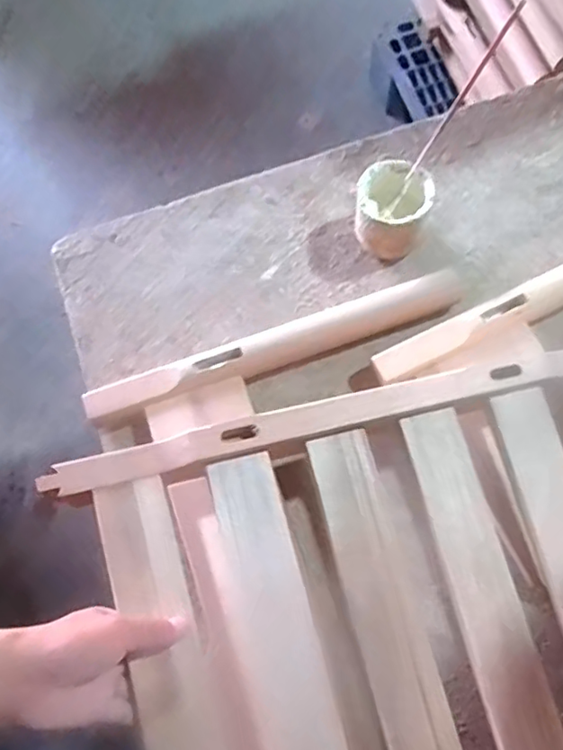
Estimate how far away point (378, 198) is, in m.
0.668
